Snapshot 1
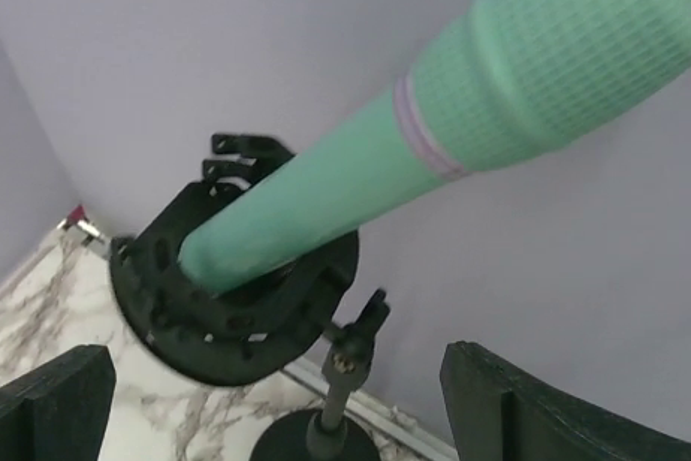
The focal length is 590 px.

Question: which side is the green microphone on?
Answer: right

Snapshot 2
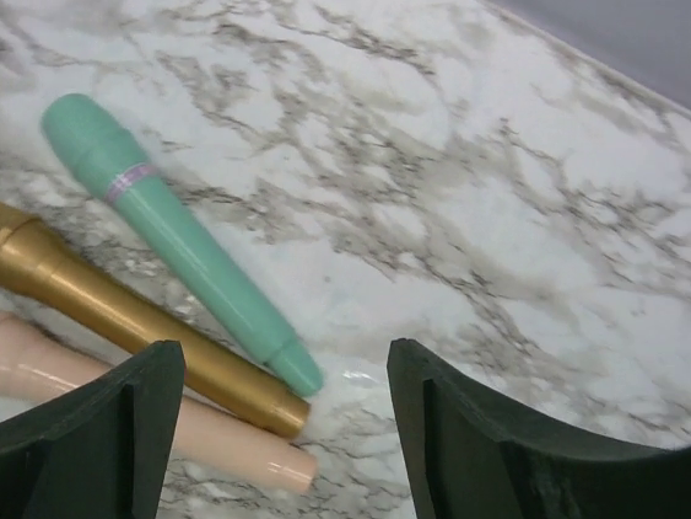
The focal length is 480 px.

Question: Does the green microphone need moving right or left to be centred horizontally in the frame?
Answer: right

